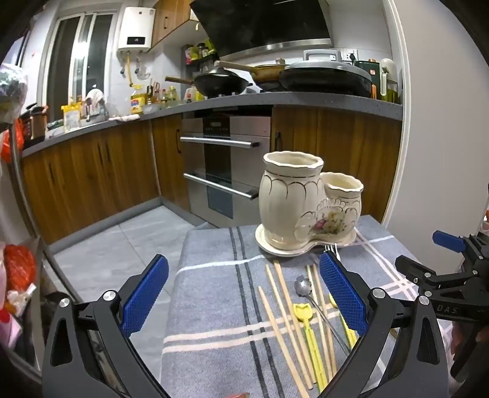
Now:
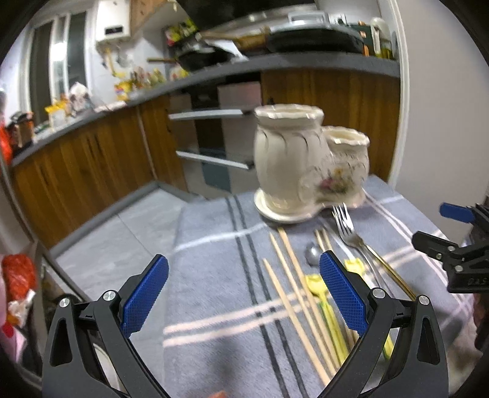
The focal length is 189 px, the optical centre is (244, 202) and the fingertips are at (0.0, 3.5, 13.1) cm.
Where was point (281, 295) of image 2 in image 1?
[271, 318]
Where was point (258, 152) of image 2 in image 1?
[262, 193]
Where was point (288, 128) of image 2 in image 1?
[290, 176]
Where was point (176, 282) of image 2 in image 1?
[179, 298]
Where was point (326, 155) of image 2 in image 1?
[322, 200]
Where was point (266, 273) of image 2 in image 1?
[260, 299]
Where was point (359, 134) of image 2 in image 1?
[355, 179]
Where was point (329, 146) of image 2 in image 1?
[326, 192]
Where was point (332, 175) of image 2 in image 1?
[326, 218]
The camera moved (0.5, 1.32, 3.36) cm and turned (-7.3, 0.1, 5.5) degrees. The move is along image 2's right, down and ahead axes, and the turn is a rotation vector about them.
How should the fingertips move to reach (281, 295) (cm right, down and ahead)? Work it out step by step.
In image 1: (271, 318)
Lens distortion: too large to triangulate
Depth ~ 17.6 cm
Right of the camera ~ 3.8 cm
Down from the camera ~ 9.6 cm
Offset = (right, down, depth) - fingertips = (3.8, 9.6, 17.6) - (0.0, 3.5, 13.1) = (3.8, 6.1, 4.5) cm
Between the fingers? no
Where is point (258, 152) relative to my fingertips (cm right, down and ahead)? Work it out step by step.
In image 1: (262, 193)
Lens distortion: too large to triangulate
Depth ~ 22.4 cm
Right of the camera ~ 1.6 cm
Down from the camera ~ -6.1 cm
Offset = (right, down, depth) - fingertips = (1.6, -6.1, 22.4) - (0.0, 3.5, 13.1) = (1.6, -9.6, 9.3) cm
Between the fingers? no
